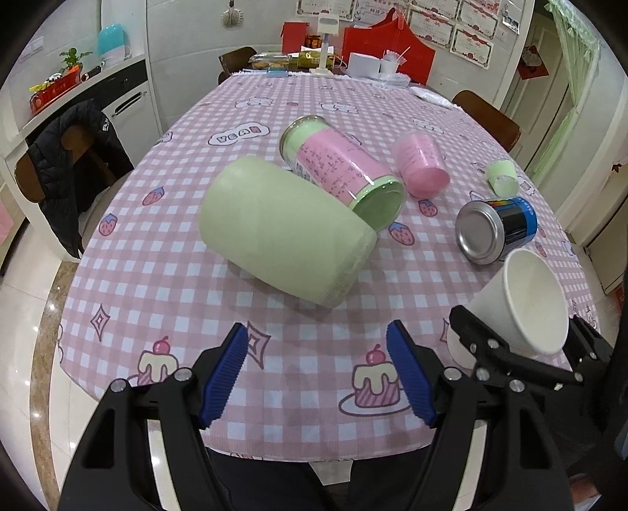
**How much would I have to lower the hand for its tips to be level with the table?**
40 millimetres

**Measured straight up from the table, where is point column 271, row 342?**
0 millimetres

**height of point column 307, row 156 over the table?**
49 millimetres

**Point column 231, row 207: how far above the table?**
67 millimetres

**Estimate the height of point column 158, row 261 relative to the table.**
0 millimetres

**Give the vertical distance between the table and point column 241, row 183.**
76 millimetres

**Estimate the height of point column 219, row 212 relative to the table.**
63 millimetres

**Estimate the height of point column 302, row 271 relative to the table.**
50 millimetres

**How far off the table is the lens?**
167 millimetres

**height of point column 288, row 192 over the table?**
74 millimetres

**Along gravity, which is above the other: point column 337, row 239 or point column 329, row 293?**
point column 337, row 239

